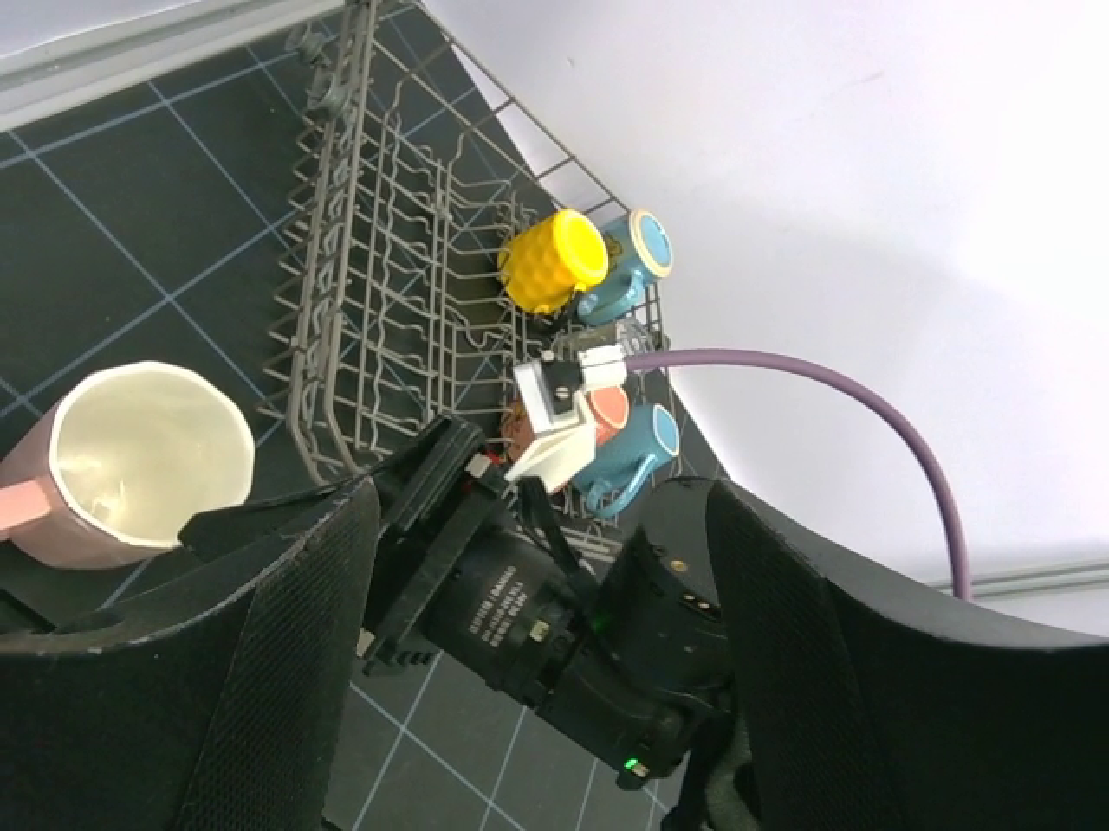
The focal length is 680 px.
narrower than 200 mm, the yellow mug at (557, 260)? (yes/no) Yes.
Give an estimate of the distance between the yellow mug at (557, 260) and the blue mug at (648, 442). 199 mm.
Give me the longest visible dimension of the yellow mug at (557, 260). 112 mm.
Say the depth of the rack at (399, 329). 575 mm.
